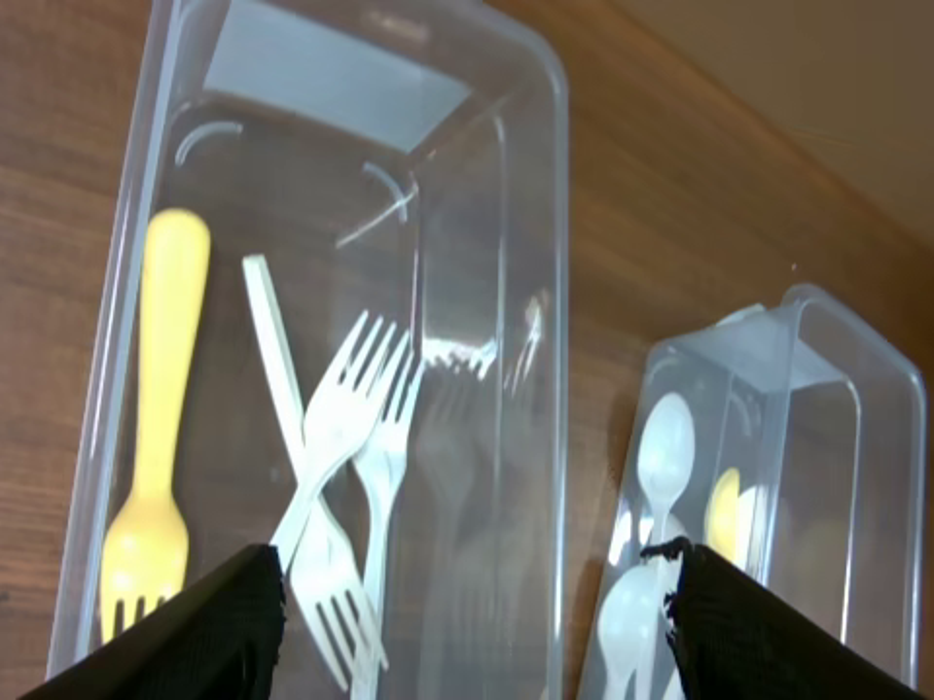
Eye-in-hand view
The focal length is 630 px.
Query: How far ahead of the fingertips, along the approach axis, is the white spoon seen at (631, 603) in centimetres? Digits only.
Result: 16.4
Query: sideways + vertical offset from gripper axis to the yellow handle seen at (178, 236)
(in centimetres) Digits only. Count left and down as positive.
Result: (+11.1, -0.9)
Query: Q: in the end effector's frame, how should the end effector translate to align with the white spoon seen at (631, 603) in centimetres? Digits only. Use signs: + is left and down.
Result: (-7.7, +18.8)
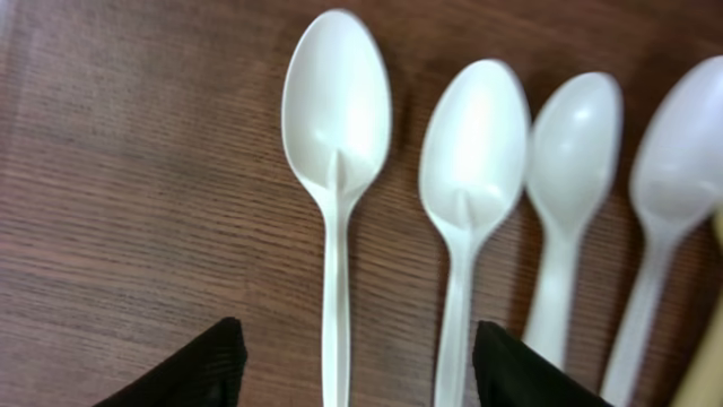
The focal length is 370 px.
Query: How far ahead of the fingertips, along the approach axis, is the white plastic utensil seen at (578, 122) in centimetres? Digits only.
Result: 5.4
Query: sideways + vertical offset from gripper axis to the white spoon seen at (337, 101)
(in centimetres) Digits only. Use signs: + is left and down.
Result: (+0.7, -5.0)
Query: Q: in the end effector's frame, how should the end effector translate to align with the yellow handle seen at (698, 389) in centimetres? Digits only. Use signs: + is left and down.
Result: (-13.9, +6.0)
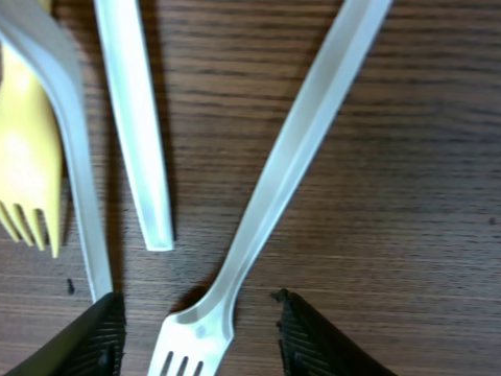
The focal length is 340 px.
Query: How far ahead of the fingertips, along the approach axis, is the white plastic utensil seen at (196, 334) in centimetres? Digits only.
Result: 1.8
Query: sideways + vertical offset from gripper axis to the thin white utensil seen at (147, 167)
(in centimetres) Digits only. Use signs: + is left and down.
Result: (+1.6, -3.5)
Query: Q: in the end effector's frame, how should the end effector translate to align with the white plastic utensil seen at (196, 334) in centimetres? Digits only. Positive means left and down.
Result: (+0.2, +3.2)
